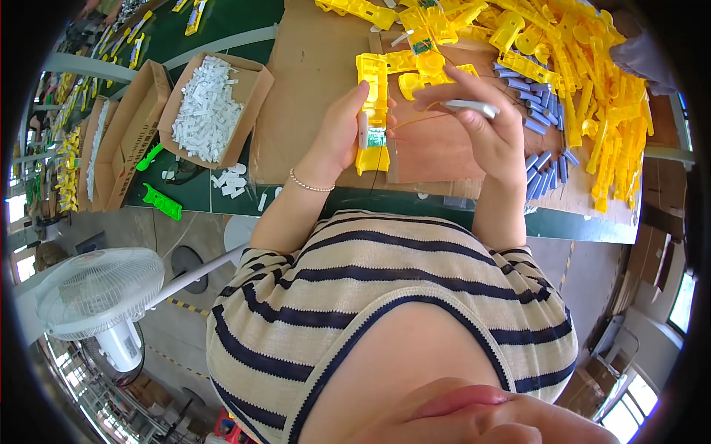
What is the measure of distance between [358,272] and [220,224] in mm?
1252

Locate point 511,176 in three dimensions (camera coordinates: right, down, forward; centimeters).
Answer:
(16.0, -4.8, 18.9)

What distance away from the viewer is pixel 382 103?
278mm

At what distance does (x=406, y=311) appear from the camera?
18.6 centimetres

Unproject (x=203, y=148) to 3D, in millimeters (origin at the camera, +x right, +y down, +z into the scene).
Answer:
(-301, -149, 363)

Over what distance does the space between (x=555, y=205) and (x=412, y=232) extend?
0.445 meters

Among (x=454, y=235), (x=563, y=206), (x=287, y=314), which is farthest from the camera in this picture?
(x=563, y=206)

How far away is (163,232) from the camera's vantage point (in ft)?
3.602

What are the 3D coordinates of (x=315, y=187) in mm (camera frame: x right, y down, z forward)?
(-51, -45, 291)

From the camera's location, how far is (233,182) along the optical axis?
42.3 centimetres

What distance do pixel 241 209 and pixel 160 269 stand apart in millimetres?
221

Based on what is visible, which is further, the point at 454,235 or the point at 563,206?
the point at 563,206

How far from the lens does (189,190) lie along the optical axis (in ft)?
1.415

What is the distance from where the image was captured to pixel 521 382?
123 mm

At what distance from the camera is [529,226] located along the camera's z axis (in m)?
0.410

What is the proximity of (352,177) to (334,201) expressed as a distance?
0.056 meters

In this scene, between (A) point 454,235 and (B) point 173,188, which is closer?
(A) point 454,235

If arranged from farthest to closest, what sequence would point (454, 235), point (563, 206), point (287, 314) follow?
point (563, 206) → point (454, 235) → point (287, 314)

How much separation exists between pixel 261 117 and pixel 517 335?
20.51 inches

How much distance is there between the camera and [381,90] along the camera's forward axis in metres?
0.271

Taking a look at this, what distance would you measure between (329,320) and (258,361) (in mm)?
75

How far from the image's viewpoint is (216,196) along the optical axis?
43.3 cm
